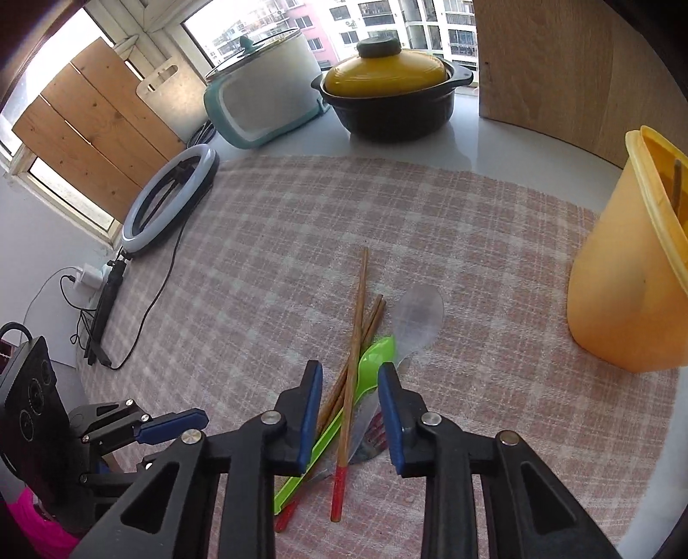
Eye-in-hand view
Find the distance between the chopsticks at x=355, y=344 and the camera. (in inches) About 7.5 in from the camera.
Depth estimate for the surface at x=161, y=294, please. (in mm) The depth is 303 mm.
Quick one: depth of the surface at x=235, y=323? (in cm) 24.4 cm, roughly.
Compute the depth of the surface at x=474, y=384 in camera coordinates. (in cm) That's 16.6 cm.
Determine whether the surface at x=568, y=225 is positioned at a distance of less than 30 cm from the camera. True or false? true
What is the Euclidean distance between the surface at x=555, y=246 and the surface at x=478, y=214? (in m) Close to 0.079 m.
